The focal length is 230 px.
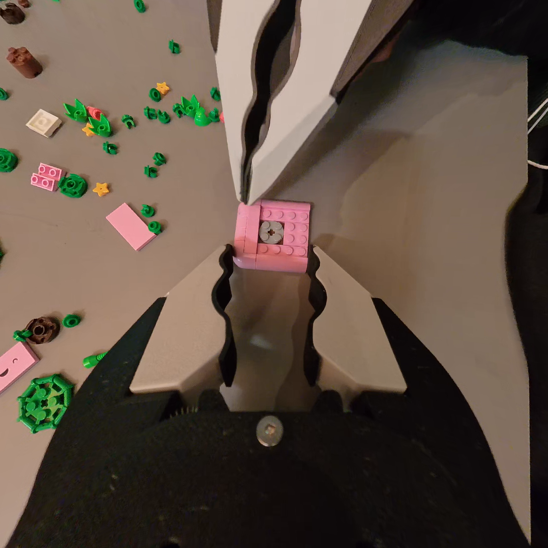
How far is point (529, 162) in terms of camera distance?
17.6cm

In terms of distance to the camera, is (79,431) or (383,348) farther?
(383,348)

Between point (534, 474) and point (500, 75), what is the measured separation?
0.284m

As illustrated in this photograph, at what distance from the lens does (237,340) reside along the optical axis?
14.1 cm

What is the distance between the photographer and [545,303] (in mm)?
137

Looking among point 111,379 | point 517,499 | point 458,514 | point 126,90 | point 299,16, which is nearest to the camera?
point 458,514

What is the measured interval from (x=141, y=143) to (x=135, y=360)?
166mm

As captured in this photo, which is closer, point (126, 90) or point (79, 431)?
point (79, 431)

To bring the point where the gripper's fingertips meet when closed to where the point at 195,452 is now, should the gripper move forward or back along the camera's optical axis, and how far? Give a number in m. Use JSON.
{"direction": "back", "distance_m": 0.106}

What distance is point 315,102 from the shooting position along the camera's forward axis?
0.095 m

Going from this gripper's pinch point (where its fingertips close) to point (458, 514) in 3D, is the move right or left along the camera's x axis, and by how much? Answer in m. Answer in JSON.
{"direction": "right", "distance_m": 0.032}

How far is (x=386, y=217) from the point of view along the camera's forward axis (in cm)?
16.0

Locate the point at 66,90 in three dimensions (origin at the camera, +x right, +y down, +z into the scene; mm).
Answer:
(-158, -140, 176)

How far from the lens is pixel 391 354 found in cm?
7.2

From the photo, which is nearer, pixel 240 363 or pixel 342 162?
pixel 240 363

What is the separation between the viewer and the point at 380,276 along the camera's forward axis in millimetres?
152

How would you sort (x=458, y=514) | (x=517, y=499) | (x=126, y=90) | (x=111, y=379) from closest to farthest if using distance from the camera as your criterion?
1. (x=458, y=514)
2. (x=111, y=379)
3. (x=517, y=499)
4. (x=126, y=90)

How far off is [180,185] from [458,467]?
18.5 centimetres

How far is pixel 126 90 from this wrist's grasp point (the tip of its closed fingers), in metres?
0.172

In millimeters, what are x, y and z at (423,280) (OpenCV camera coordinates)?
(99, 4, 152)

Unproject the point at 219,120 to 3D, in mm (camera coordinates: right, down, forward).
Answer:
(-41, -115, 172)

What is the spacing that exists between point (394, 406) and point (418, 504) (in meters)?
0.020

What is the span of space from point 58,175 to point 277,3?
0.554 ft

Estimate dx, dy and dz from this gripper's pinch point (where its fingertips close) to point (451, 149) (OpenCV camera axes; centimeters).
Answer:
(13.3, -7.9, 2.0)

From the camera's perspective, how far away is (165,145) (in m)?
0.168

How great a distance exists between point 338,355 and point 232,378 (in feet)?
0.263

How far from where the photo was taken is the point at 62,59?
181 millimetres
